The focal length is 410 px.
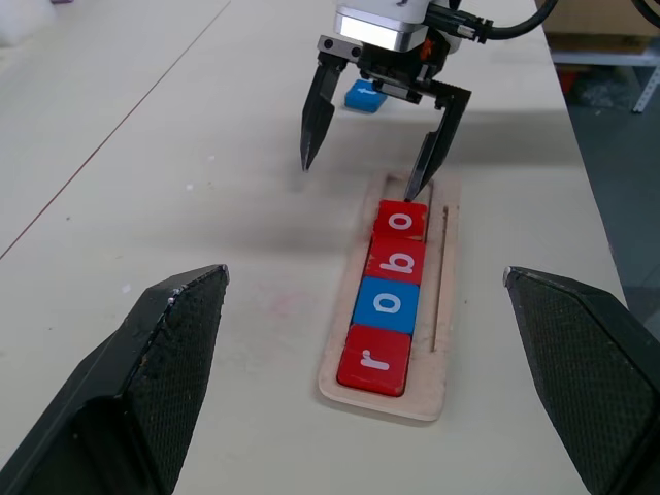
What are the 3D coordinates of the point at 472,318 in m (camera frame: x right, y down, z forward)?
(0.077, 0.037, 0.216)

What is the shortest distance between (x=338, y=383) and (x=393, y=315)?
0.147 feet

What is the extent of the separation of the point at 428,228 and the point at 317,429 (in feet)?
0.445

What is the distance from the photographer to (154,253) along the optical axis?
9.84 inches

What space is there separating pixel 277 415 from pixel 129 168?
0.722 ft

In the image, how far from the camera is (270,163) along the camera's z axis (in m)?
0.300

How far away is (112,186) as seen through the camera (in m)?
0.292

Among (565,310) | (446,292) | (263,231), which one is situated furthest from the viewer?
(263,231)

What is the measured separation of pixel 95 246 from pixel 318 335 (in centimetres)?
15.6

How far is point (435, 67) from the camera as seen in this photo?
239 millimetres

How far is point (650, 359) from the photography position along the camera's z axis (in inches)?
2.43

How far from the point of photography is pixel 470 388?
7.53 inches

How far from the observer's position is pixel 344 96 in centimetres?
36.2

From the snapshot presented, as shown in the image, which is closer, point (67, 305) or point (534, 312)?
point (534, 312)

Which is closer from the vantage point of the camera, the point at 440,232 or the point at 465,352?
the point at 465,352

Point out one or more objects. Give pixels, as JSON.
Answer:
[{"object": "blue block", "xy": [365, 96]}]

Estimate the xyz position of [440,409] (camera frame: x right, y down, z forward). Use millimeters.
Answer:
(51, 74, 184)

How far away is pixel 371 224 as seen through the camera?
10.10 inches
